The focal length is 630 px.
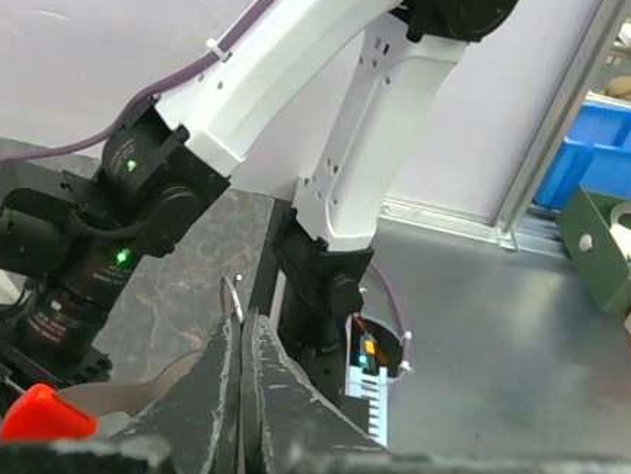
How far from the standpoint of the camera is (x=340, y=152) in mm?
519

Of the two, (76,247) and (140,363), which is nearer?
(76,247)

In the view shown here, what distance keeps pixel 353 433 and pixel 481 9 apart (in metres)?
0.414

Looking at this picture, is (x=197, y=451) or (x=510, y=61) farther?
(x=510, y=61)

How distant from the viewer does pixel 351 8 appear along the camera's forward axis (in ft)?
1.330

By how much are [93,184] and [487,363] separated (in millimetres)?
472

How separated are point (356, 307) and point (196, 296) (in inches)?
7.55

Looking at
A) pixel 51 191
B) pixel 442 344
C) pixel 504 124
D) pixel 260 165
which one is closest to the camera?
pixel 51 191

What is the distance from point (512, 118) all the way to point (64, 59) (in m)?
0.594

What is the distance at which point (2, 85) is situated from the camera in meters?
0.851

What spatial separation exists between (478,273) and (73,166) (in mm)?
548

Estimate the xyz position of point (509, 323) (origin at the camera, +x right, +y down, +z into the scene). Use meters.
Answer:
(0.224, 0.101, 0.761)

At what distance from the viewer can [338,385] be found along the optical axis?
61.5cm

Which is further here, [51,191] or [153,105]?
[153,105]

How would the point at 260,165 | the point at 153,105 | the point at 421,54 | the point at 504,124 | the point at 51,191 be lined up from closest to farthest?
the point at 51,191 < the point at 153,105 < the point at 421,54 < the point at 504,124 < the point at 260,165

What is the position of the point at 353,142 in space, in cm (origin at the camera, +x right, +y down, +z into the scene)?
(2.8, -7.5, 50.4)

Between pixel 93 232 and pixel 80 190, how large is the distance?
1.27 inches

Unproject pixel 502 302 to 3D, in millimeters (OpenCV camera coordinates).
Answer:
(223, 80, 789)

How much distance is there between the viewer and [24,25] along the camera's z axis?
2.627 ft

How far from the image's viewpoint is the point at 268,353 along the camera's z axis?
0.113 metres

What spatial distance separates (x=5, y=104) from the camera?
86.8 cm

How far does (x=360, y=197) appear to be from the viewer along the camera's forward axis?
532mm

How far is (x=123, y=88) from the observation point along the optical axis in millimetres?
843
